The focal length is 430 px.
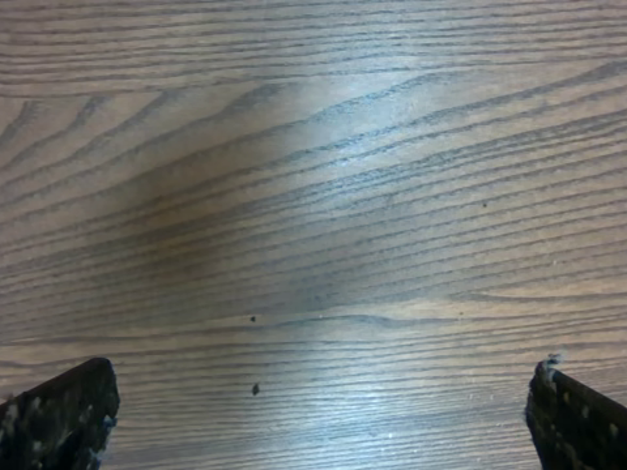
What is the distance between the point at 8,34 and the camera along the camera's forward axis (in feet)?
0.656

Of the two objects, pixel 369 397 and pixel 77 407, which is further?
pixel 369 397

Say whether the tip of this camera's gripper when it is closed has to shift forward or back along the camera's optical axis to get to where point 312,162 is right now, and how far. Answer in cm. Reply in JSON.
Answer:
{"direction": "forward", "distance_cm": 12.3}

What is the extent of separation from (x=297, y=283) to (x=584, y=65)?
19.0 centimetres

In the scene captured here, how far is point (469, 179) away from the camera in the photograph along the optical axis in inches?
8.80

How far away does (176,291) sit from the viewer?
22.8 cm

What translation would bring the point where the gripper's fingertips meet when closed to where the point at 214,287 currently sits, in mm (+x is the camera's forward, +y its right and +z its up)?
(133, -55, 6)

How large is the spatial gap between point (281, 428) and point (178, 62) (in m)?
0.206

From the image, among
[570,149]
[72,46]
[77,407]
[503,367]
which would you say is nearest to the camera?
[77,407]

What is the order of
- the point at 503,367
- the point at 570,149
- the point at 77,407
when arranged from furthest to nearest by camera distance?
the point at 503,367 > the point at 570,149 > the point at 77,407

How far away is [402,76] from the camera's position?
0.695ft

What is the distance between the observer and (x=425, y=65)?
212mm

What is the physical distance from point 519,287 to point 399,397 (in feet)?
0.309

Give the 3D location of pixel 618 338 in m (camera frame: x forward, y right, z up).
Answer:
(0.247, 0.184, -0.063)

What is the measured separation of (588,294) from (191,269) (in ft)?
0.740

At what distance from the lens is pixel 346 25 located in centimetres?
20.6

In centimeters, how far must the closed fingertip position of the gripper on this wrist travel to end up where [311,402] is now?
16.2

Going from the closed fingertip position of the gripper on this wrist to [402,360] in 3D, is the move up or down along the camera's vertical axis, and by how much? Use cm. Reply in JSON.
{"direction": "down", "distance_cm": 3.9}

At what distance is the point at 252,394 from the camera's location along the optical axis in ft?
0.792

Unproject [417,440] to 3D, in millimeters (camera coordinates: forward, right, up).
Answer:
(253, 63, -124)

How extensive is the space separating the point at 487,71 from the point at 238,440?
9.66 inches

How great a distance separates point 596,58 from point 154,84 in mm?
225

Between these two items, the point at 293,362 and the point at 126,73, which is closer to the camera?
the point at 126,73

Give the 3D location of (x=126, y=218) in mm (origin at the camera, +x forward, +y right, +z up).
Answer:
(219, -95, 8)

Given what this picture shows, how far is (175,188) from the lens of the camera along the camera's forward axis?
21.7cm

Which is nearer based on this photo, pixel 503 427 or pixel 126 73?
pixel 126 73

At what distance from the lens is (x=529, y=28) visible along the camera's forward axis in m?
0.210
